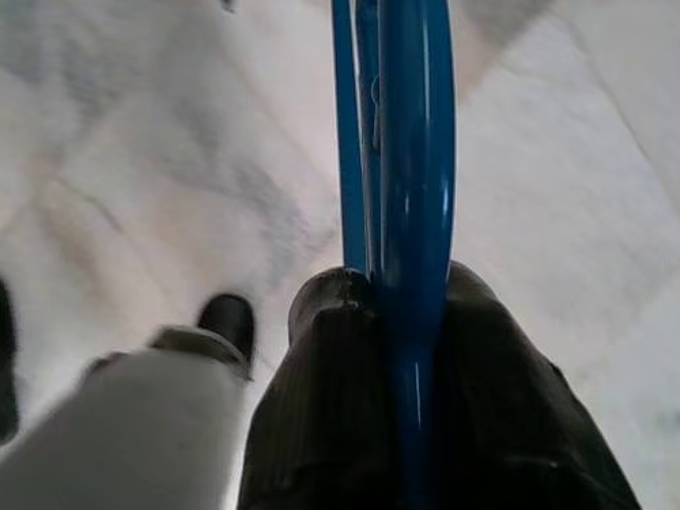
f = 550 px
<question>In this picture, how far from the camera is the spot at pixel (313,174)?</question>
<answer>about 24.8 inches</answer>
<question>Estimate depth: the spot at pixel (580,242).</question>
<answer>about 26.3 inches</answer>
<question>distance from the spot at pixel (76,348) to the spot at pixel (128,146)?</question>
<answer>about 9.5 inches</answer>
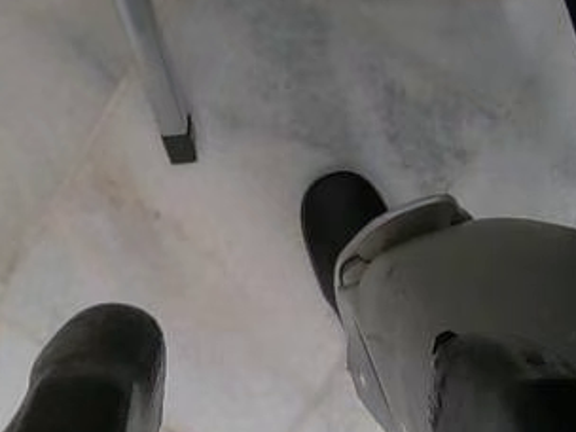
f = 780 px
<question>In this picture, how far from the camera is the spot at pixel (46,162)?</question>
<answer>about 24.6 inches</answer>
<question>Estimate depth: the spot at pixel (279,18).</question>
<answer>about 24.3 inches</answer>
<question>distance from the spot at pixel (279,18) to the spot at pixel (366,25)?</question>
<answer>about 2.7 inches</answer>
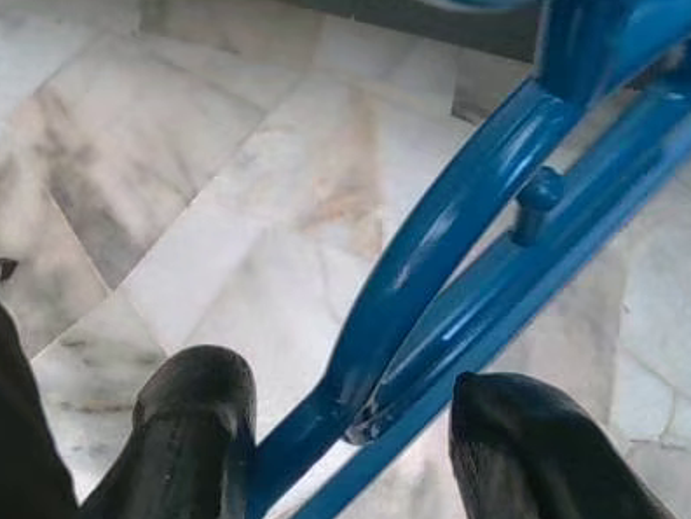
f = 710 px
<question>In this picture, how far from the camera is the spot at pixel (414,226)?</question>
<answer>about 3.6 inches</answer>
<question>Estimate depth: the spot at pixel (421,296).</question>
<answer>about 3.6 inches</answer>
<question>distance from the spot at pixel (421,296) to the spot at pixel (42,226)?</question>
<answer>about 37.8 inches</answer>
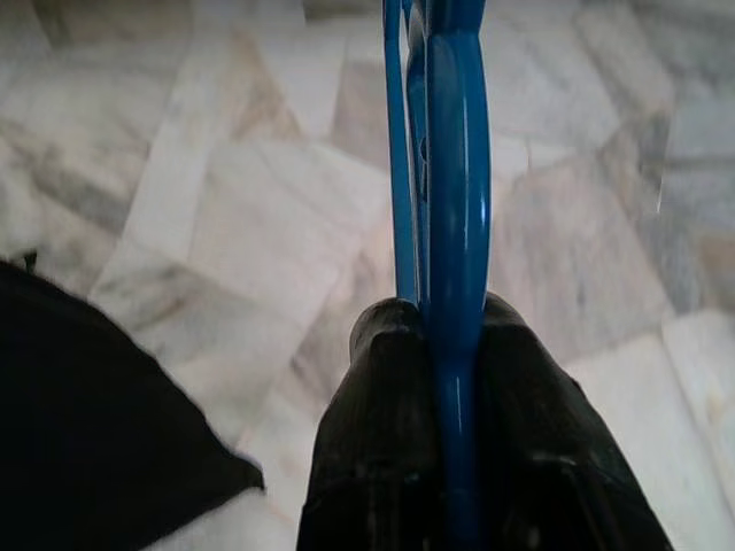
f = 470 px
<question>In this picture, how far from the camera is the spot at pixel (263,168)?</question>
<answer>about 32.4 inches</answer>
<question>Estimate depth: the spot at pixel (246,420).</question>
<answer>about 26.7 inches</answer>
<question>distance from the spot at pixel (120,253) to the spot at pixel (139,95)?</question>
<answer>about 12.4 inches</answer>
